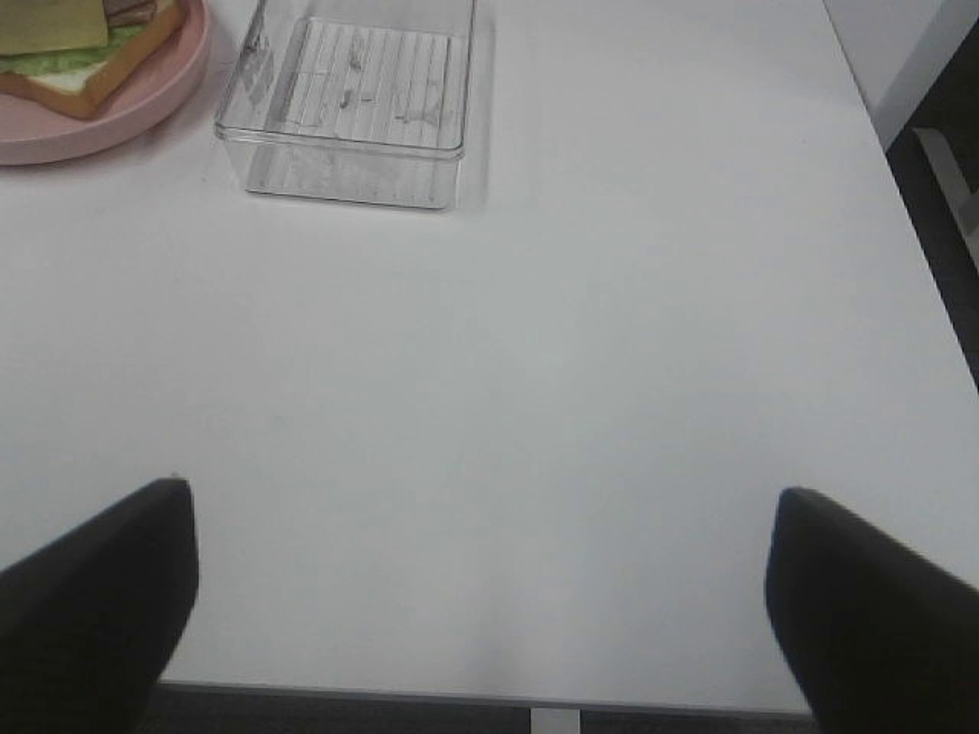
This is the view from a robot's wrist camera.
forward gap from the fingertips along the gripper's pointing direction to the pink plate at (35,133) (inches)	14.2
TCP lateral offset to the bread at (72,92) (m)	0.229 to the left
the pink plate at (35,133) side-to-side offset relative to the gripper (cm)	25.3 to the left
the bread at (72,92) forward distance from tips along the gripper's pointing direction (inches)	14.2
